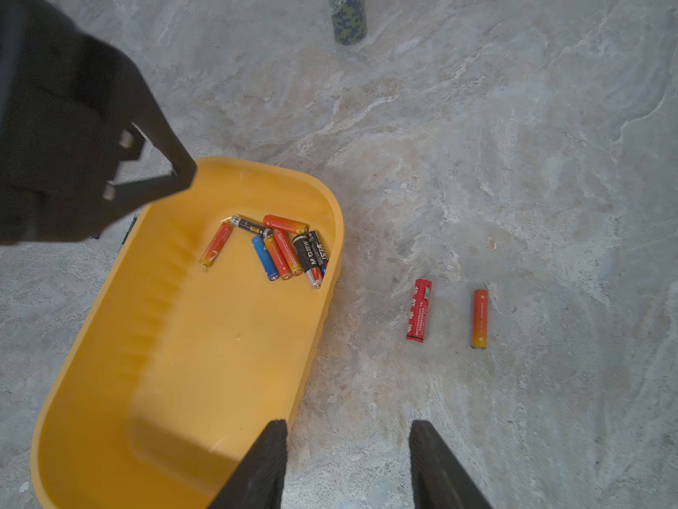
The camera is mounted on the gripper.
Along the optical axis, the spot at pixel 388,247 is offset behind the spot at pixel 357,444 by 2.0 inches.
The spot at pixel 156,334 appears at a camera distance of 10.3 inches.
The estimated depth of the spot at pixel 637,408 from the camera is 7.5 inches.
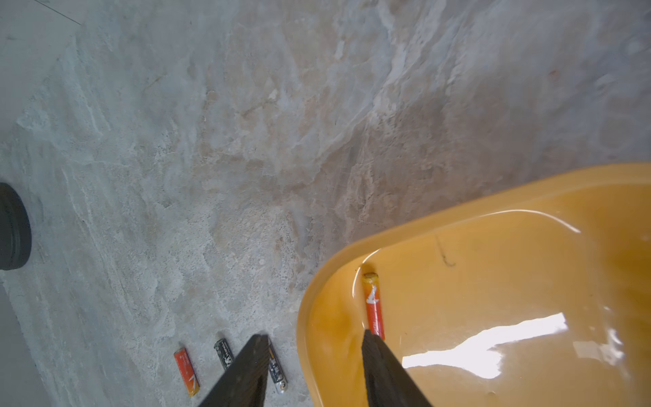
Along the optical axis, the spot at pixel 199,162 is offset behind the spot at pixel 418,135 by 2.2 inches.
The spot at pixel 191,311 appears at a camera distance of 8.6 inches.
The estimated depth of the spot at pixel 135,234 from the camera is 9.0 inches.
